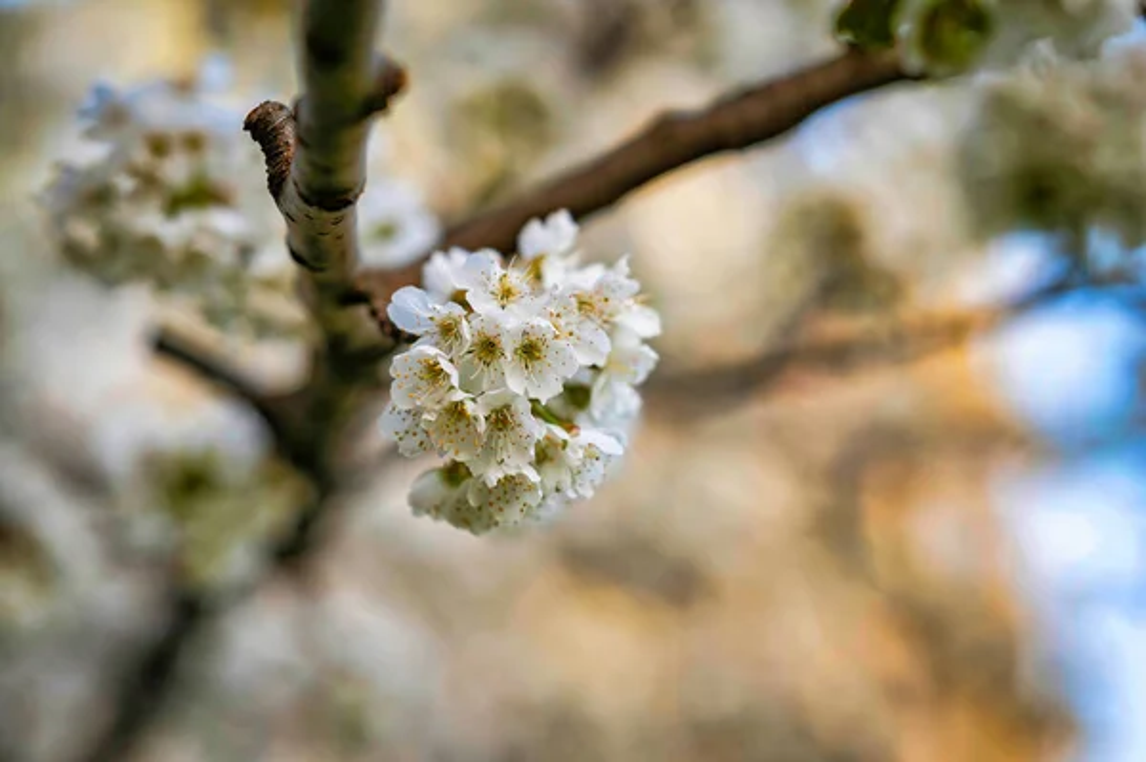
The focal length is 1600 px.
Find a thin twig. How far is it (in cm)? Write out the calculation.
Location: (661, 153)
Endpoints: (360, 287), (891, 54)
Size in pixels = sqrt((891 - 360)**2 + (287 - 54)**2) = 580 px
Real size ~ 15.4 cm
Distance = focal length * real size / size in pixels = 1600 * 15.4 / 580 = 42.5 cm
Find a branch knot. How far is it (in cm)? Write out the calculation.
Location: (274, 140)
Endpoints: (268, 102), (277, 199)
Size in pixels = sqrt((277 - 268)**2 + (199 - 102)**2) = 97 px
Real size ~ 2.1 cm
Distance = focal length * real size / size in pixels = 1600 * 2.1 / 97 = 34.6 cm
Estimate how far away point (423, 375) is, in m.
0.347
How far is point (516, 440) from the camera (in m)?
0.344
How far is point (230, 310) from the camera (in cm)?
50.1
